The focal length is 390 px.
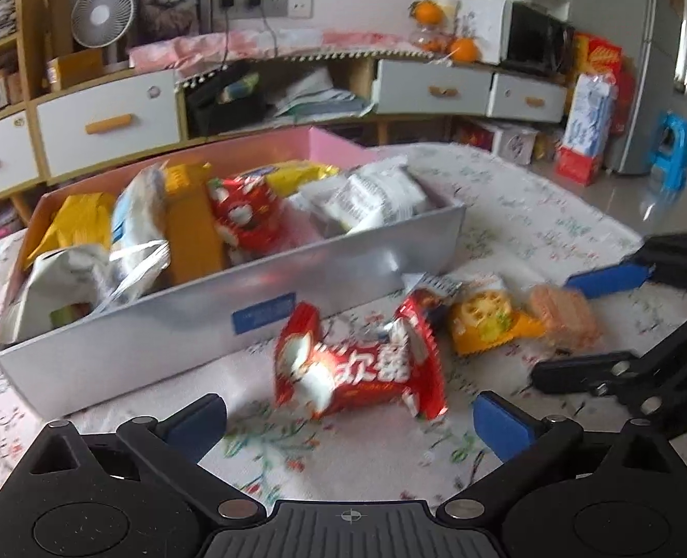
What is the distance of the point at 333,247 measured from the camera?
170mm

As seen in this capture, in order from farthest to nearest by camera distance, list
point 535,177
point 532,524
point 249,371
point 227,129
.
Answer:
point 227,129 > point 535,177 > point 249,371 > point 532,524

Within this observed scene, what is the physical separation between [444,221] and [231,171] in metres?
0.195

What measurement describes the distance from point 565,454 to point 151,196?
0.619 ft

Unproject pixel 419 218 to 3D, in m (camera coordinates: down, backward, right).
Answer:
(-0.031, -0.191, 0.038)

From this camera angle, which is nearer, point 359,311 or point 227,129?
point 359,311

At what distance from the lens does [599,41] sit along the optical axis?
111.9 centimetres

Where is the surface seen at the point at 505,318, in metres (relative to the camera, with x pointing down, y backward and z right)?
(0.018, -0.173, 0.077)

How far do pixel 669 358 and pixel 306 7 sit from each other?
1313 millimetres

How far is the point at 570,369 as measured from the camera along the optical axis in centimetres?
14.2

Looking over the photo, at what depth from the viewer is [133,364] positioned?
0.144m

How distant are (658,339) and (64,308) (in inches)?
13.03

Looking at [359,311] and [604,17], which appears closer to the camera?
[359,311]

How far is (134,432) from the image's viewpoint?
80 millimetres

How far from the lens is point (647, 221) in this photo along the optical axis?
3.906 ft

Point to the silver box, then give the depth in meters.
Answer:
(228,328), 0.161 meters

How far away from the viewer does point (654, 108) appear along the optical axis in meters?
1.379

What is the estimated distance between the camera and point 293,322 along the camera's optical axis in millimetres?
150

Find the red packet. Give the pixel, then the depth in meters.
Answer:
(357, 365), 0.131 meters
